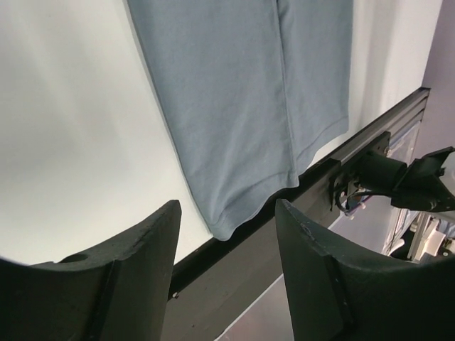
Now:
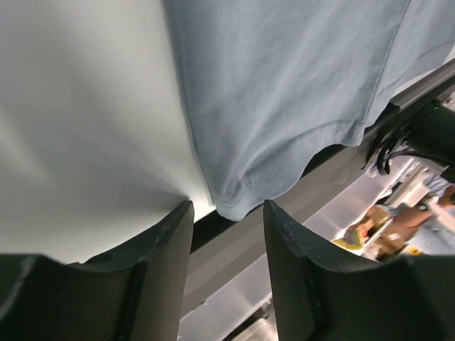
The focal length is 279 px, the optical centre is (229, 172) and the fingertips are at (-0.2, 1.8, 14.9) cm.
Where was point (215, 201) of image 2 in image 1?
[209, 228]
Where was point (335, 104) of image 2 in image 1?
[270, 163]
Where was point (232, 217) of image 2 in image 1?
[221, 237]
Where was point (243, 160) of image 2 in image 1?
[219, 200]
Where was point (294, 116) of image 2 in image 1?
[243, 172]
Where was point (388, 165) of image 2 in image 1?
[347, 204]
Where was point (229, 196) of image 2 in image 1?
[215, 220]
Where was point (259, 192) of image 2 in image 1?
[234, 219]
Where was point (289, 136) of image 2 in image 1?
[247, 185]
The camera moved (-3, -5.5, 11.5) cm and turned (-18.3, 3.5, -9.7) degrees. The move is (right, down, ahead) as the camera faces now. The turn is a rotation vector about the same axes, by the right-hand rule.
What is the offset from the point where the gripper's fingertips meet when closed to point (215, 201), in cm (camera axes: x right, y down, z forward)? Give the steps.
Same point in image 1: (209, 228)
Lens distortion: small
Corrected for the turn = (209, 228) rotated by (18.3, -3.5, 9.7) degrees = (190, 133)
Disparity in y = 133 - 201 = -68 px
Pixels from centre = 133 - 172 = -39 px
Depth = (focal length * move down - pixels from centre * move ahead) / disparity = (279 * (-5.5) - (-39) * 11.5) / (-68) = (-1534.5 - (-448.5)) / (-68) = -1086 / (-68) = 16.0 cm
Right of the camera = (x - centre x) * depth / focal length = (215 - 229) * 16.0 / 279 = -0.8 cm
Down from the camera = (y - centre y) * depth / focal length = (201 - 172) * 16.0 / 279 = 1.7 cm
From the fingertips = (right, down, depth) - fingertips = (-0.8, 1.7, 16.0) - (-0.2, 1.8, 14.9) = (-0.6, -0.1, 1.1) cm
Would closing now pinch that exact spot? maybe
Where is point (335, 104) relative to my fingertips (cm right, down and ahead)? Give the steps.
Same point in image 1: (270, 163)
Lens distortion: small
Corrected for the turn = (270, 163) rotated by (18.3, -3.5, 9.7) degrees = (263, 77)
Disparity in x = 263 - 335 = -72 px
Pixels from centre = 263 - 229 = 34 px
Depth = (focal length * move right - pixels from centre * move ahead) / disparity = (279 * (-3) - 34 * 11.5) / (-72) = (-837 - 391) / (-72) = -1228 / (-72) = 17.1 cm
Right of the camera = (x - centre x) * depth / focal length = (335 - 229) * 17.1 / 279 = 6.5 cm
Down from the camera = (y - centre y) * depth / focal length = (104 - 172) * 17.1 / 279 = -4.2 cm
From the fingertips = (right, down, depth) - fingertips = (6.5, -4.2, 17.1) - (-0.2, 1.8, 14.9) = (6.7, -6.0, 2.2) cm
Would closing now pinch that exact spot? no
